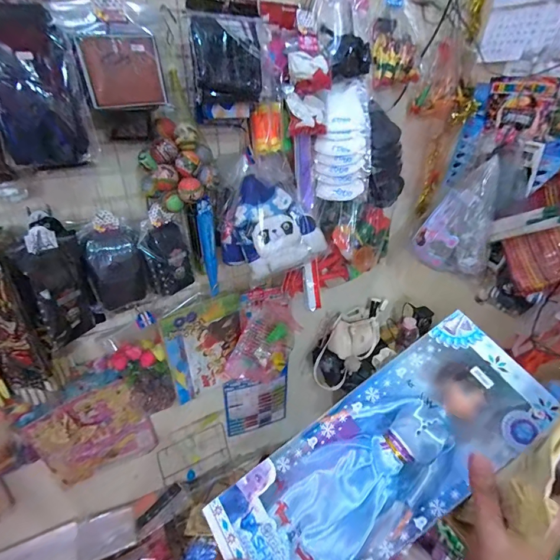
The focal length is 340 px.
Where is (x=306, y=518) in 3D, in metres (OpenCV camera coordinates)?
(0.025, 0.221, 0.312)

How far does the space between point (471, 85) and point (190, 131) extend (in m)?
0.881

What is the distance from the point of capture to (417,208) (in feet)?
3.970

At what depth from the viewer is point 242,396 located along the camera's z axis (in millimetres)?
1296

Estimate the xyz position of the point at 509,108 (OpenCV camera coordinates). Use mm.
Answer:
(628, -468, 923)

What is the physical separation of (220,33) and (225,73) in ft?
0.197

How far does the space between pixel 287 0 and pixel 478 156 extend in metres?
0.700

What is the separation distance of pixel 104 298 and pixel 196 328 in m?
0.281

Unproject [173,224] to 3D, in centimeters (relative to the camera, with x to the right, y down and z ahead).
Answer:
(-24.4, -12.6, 77.1)

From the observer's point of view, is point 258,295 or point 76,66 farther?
point 258,295

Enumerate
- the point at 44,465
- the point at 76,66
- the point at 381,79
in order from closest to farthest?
the point at 76,66, the point at 381,79, the point at 44,465

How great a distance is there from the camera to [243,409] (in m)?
1.320

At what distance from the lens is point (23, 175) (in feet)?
2.131

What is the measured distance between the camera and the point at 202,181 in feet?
2.272

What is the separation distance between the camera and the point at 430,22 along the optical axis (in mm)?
904

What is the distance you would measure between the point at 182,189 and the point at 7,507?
1.106 meters

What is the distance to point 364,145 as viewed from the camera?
84.6 centimetres

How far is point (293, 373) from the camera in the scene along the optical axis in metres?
1.431

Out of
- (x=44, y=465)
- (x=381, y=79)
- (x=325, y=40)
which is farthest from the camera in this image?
(x=44, y=465)

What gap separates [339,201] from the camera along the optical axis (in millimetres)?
913

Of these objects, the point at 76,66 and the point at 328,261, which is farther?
the point at 328,261

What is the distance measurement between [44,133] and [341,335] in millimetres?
1039

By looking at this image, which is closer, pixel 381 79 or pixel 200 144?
pixel 200 144
